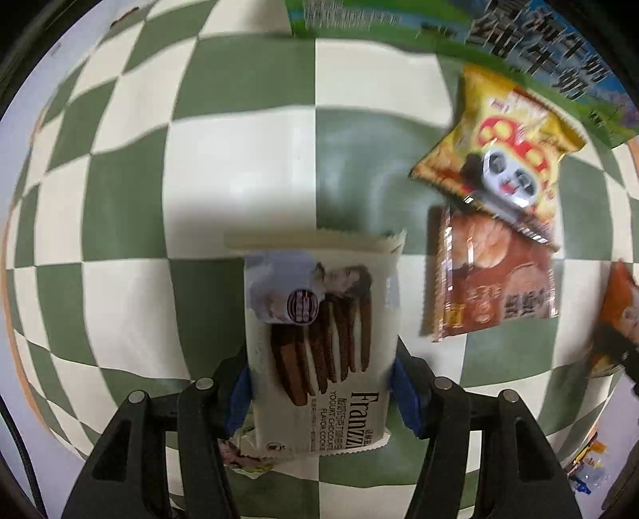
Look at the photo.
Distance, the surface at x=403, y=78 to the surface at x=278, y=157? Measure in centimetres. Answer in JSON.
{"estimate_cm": 8.7}

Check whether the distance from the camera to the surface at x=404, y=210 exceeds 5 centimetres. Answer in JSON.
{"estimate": true}

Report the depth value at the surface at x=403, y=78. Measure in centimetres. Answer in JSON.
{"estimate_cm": 10.3}

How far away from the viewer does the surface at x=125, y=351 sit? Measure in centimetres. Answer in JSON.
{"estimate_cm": 12.0}

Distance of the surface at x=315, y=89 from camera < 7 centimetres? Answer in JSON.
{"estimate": false}

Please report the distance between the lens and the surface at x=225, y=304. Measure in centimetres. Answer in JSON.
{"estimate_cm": 11.8}

